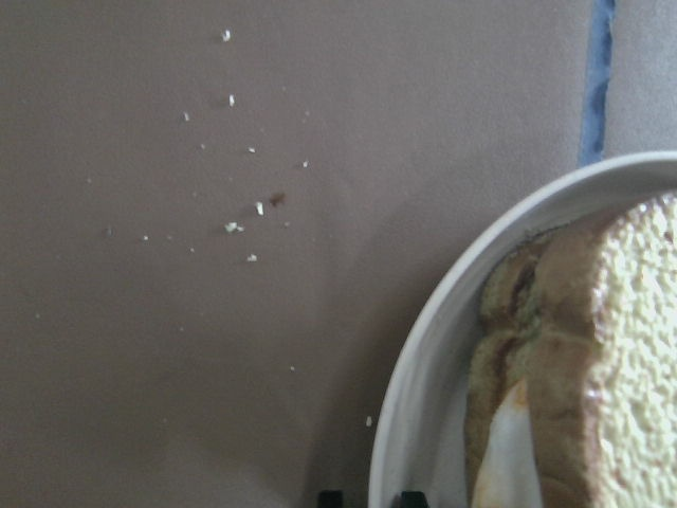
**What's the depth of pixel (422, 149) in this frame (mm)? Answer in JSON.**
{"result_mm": 163}

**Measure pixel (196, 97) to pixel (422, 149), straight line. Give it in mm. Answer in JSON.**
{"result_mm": 73}

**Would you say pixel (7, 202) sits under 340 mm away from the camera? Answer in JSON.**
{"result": true}

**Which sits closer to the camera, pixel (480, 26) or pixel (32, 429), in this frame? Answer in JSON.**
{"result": "pixel (32, 429)"}

